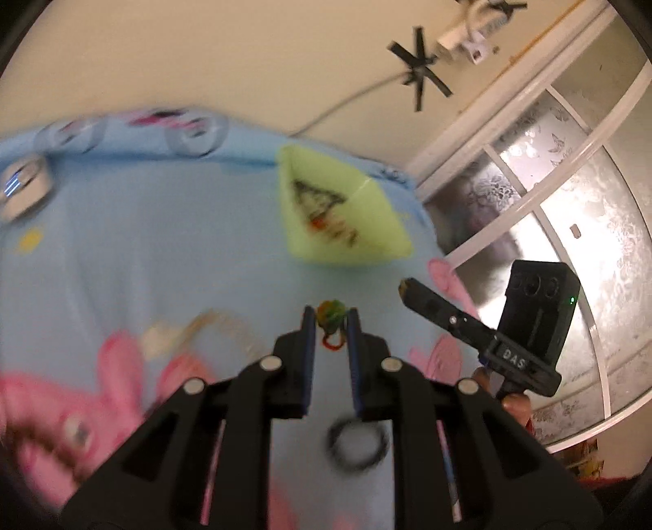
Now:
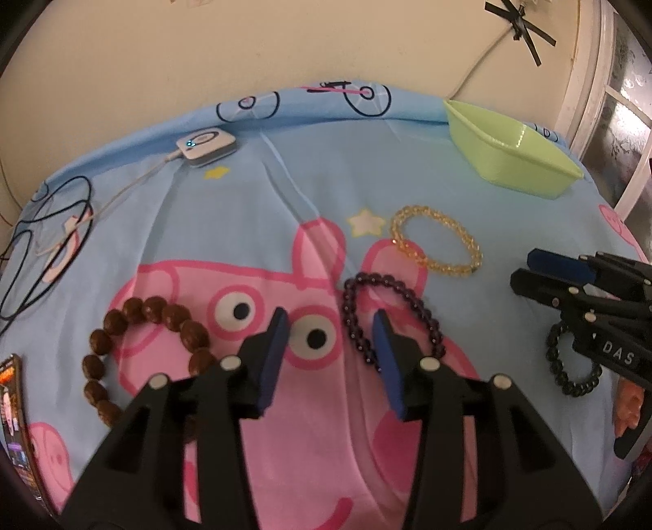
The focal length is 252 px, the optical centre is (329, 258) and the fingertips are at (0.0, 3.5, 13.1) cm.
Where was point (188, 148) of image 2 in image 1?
[7, 196]
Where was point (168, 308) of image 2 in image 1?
out of view
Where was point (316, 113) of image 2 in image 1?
[138, 150]
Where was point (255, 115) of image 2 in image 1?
[70, 151]
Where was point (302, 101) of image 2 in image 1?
[125, 136]
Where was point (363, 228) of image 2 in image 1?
[155, 346]
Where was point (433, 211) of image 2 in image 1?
[224, 318]
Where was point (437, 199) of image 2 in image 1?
[233, 294]
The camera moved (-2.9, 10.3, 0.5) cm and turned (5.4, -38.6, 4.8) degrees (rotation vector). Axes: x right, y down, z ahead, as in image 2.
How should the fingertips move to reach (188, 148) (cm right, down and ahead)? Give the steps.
In image 1: (7, 196)
Lens distortion: too large to triangulate
Depth by eye ≈ 23.7 cm
Right of the camera ≈ -16.2 cm
Down from the camera ≈ -12.7 cm
From the fingertips = (right, down, depth) − fingertips = (-16.2, -12.7, 23.7) − (0.0, 3.5, 13.1) = (-16.2, -16.2, 10.6) cm
Between the fingers? no
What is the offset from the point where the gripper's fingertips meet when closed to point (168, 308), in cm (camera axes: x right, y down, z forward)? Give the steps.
In image 1: out of view, so can't triangulate
Depth by eye ≈ 11.5 cm
Right of the camera ≈ -8.7 cm
Down from the camera ≈ 2.7 cm
From the fingertips = (right, down, depth) − fingertips = (-8.7, 2.7, 11.5) − (0.0, 3.5, 13.1) = (-8.7, -0.8, -1.6) cm
Between the fingers? no
